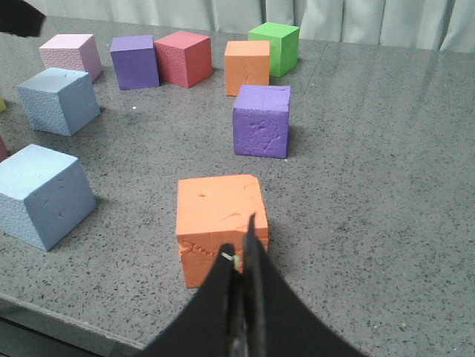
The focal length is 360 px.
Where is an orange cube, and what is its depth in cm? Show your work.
Location: (216, 212)
Opposite edges: (177, 235), (267, 221)
Size in the image = sqrt((267 - 177)^2 + (235 - 221)^2) = 91 px
Real size: about 6.2 cm
Distance from the camera = focal length * real size / size in the image = 360 * 6.2 / 91 = 24.5 cm
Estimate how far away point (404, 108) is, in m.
0.49
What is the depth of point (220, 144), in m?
0.44
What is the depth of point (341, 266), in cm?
29.3
